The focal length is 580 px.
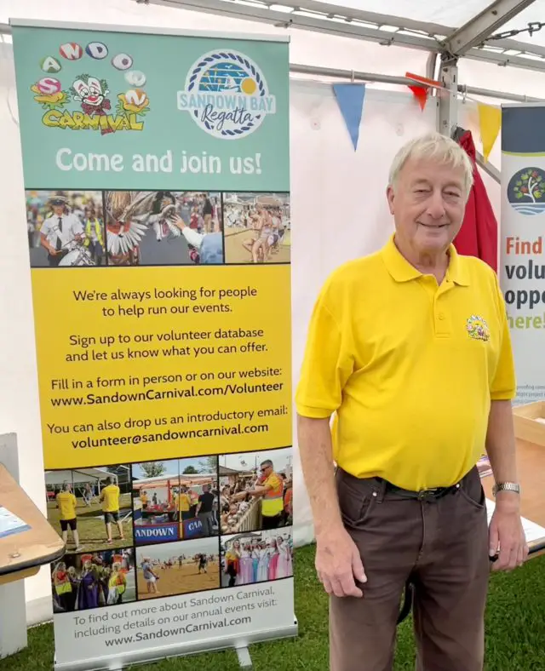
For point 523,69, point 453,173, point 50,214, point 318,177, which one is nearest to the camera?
point 453,173

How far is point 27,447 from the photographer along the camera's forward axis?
216 cm

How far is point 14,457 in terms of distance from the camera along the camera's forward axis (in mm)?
1900

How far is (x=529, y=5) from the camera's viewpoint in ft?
7.89

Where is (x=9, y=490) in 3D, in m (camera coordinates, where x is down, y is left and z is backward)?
(0.45, 0.76, -1.67)

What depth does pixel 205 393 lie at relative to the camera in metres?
1.87

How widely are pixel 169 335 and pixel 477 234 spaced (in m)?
1.71

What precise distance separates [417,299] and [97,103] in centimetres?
112

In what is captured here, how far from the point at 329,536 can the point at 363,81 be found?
2062 mm

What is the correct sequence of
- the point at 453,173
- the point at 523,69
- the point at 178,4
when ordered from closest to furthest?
1. the point at 453,173
2. the point at 178,4
3. the point at 523,69

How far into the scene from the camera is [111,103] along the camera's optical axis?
1671 mm

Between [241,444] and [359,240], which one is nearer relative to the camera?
[241,444]

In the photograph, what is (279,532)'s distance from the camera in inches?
79.4

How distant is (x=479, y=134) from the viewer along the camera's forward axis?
2969 millimetres

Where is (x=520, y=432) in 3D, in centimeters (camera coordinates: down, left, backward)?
(36, -91, -212)

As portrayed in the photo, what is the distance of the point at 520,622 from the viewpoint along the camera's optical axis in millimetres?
2219

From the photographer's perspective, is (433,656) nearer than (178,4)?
Yes

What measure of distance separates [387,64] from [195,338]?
1.66 metres

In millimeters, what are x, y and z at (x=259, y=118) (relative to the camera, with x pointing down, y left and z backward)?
(-673, 41, -1791)

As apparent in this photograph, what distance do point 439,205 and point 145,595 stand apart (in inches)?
61.5

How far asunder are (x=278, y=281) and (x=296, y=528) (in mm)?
1462

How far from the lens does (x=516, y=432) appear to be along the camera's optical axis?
2.12 m
